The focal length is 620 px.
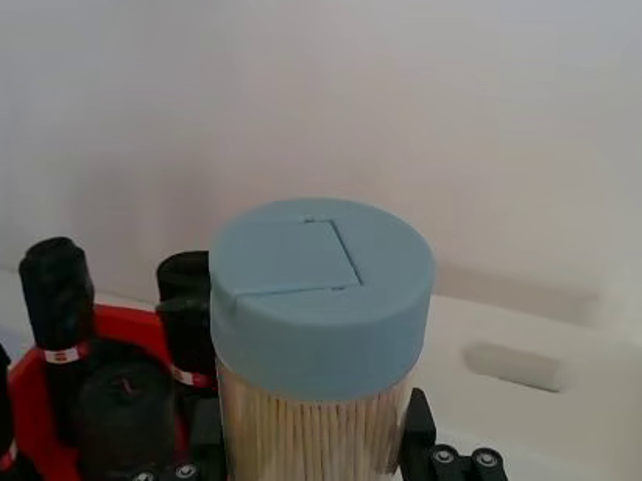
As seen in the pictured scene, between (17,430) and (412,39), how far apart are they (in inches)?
14.90

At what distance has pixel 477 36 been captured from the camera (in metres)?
0.41

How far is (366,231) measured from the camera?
0.13 meters

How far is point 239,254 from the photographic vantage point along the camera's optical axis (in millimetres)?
124

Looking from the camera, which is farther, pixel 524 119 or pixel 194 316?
pixel 524 119

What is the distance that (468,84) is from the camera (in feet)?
1.39

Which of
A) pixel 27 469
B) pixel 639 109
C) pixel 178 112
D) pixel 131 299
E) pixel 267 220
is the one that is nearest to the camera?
pixel 267 220

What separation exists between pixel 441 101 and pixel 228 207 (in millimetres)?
200

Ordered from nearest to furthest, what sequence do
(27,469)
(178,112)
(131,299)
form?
(27,469)
(178,112)
(131,299)

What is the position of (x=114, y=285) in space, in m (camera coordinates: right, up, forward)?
(-0.205, -0.045, 0.601)

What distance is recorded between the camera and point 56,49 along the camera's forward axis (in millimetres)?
486

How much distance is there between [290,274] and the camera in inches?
4.68

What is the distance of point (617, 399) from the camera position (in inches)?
16.78

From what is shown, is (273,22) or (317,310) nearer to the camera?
(317,310)

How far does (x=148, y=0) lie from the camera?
44.8 cm

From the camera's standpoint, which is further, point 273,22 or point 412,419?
point 273,22

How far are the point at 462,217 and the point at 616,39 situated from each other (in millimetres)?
159

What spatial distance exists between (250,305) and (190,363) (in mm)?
285

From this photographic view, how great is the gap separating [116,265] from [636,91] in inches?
18.11

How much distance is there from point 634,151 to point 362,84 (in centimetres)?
19.1

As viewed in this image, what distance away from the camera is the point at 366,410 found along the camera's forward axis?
0.410ft

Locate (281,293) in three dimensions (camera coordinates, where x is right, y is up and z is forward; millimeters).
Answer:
(-7, -10, 113)

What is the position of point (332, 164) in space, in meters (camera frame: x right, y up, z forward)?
(0.009, 0.060, 0.479)
